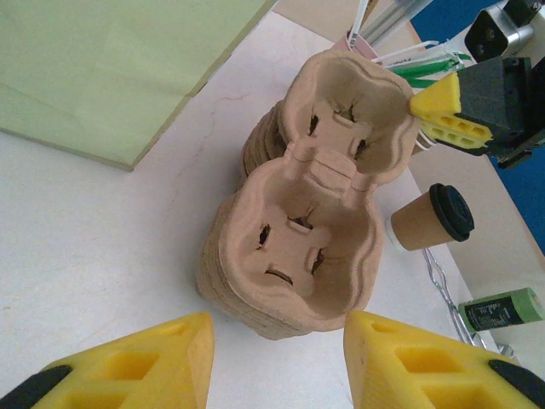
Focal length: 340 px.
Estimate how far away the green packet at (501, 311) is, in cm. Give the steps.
True span ≈ 4.8 cm
Edges: (498, 294), (505, 326)
Span in the image = √((505 − 498)² + (326 − 294)²) = 33 px
Depth = focal length × true span ÷ span in the image = 340 × 4.8 ÷ 33 = 49.5 cm
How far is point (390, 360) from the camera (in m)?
0.064
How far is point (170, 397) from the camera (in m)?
0.061
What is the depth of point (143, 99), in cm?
20.1
